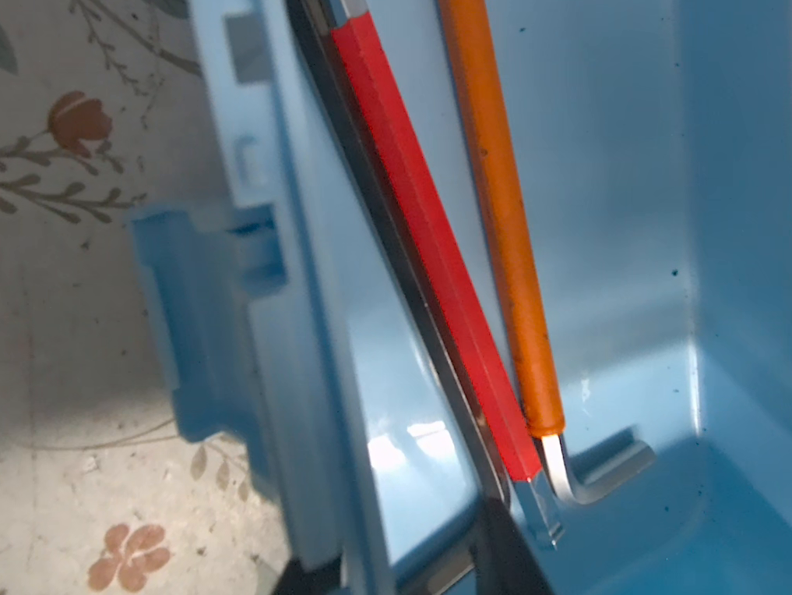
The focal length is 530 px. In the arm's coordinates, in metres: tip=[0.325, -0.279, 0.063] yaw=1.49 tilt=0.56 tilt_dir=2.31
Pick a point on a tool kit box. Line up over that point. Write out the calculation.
Tool kit box: at (660, 26)
Going straight down, the gripper lands at: (334, 427)
Gap right in the image ≈ 0.097 m
Gap up in the image ≈ 0.102 m
Image right, in the arm's axes = (cos(yaw), sin(yaw)) = (cos(1.49), sin(1.49)) = (0.081, 0.997)
Image up, in the arm's axes = (-sin(yaw), cos(yaw)) = (-0.997, 0.081)
Move = gap right × image right + gap up × image up = 0.097 × (0.081, 0.997) + 0.102 × (-0.997, 0.081) = (-0.094, 0.105) m
Target = tip + move = (0.325, -0.279) + (-0.094, 0.105) = (0.231, -0.174) m
Length of the move = √((-0.094)² + 0.105²) = 0.141 m
Lined up already (within 0.02 m)? 0.141 ≥ 0.02, so no
